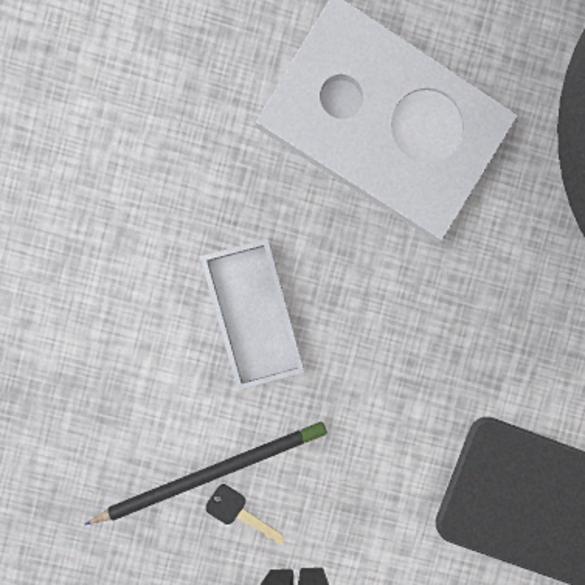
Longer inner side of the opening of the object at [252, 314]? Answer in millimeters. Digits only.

69

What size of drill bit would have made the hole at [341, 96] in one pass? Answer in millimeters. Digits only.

23

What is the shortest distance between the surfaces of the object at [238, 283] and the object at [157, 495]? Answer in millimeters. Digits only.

29

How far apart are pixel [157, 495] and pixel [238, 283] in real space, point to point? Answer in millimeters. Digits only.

123

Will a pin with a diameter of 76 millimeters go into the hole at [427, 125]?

Nope.

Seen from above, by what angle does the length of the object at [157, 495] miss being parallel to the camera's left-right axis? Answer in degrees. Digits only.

22

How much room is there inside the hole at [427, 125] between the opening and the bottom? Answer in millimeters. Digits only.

4

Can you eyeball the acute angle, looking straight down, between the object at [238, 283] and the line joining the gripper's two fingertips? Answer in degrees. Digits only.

77

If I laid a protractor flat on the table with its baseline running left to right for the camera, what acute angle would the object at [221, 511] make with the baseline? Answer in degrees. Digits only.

35

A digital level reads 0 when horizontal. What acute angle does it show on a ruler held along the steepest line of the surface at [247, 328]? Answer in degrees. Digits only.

0

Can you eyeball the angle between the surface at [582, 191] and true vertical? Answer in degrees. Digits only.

8

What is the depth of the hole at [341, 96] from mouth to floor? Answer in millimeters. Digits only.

9

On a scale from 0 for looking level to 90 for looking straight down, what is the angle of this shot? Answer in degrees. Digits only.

88

